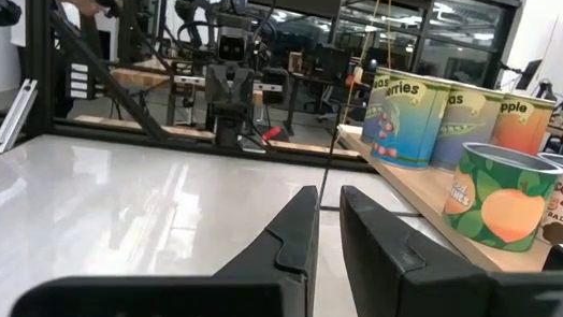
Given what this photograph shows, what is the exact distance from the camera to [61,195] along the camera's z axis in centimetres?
44.9

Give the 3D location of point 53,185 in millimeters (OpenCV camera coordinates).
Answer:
(-293, 34, 468)

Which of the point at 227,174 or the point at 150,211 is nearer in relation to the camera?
the point at 150,211

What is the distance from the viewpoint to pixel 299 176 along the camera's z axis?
63.1cm

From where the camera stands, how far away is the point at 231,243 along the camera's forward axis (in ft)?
1.347

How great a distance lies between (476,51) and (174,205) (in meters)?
4.393

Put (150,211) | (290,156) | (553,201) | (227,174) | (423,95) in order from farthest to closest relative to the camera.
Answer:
(290,156), (227,174), (150,211), (423,95), (553,201)

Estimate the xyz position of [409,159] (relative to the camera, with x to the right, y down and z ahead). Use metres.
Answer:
(0.141, 0.001, 0.375)

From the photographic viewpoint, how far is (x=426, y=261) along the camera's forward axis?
61 millimetres

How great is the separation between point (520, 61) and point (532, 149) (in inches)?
168.72

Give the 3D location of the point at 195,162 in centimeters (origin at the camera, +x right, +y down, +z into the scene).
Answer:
(-14.8, 0.7, 61.3)

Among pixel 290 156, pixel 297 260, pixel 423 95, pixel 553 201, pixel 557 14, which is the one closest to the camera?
pixel 297 260

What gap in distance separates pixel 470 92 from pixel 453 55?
413.9 cm

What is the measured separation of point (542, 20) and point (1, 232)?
482.2 cm

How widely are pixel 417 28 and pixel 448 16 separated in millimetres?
408

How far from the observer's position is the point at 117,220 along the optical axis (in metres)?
0.417

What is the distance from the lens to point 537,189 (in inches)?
9.82

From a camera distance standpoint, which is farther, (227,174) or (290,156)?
(290,156)

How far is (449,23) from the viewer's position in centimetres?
381.2

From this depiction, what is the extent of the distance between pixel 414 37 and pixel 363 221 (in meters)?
4.235

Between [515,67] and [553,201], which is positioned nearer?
[553,201]

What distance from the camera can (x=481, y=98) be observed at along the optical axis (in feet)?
1.169

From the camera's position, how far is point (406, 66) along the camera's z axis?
12.760 feet
